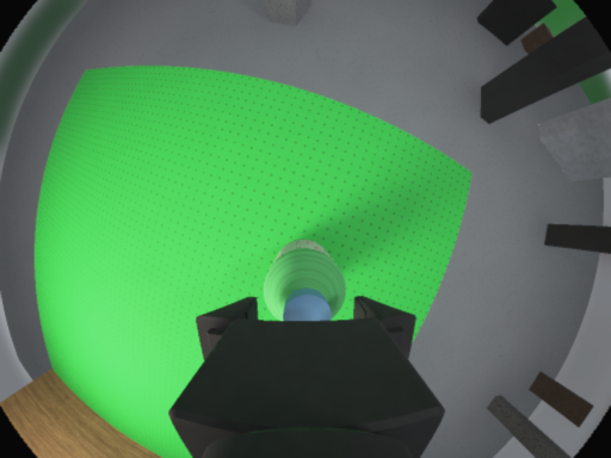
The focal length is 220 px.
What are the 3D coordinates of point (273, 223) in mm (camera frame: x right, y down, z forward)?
(-42, -7, 286)

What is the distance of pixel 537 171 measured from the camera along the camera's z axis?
946 mm

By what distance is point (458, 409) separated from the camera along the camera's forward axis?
1009 millimetres

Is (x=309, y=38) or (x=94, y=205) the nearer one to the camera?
(x=94, y=205)

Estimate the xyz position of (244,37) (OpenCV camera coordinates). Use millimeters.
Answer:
(-343, -1069, 860)

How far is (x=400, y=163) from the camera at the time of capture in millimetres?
287

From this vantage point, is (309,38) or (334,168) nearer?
(334,168)

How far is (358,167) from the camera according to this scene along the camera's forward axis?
28.6 cm

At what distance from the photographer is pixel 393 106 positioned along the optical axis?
901 millimetres

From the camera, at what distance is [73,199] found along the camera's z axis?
10.66 inches

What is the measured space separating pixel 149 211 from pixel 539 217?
2111 mm

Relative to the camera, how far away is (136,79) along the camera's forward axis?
26.6 centimetres

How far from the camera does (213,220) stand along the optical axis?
28.3cm

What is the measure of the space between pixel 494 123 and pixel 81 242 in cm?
192.5

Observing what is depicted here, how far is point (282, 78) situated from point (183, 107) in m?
0.814

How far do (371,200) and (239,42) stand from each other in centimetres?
123.3
